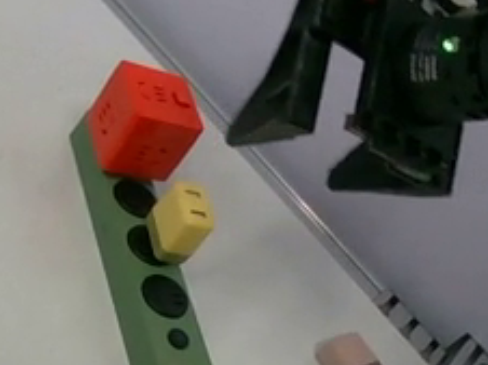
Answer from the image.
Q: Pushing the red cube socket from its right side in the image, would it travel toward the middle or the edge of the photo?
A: The edge
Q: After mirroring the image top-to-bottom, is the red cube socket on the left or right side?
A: Left
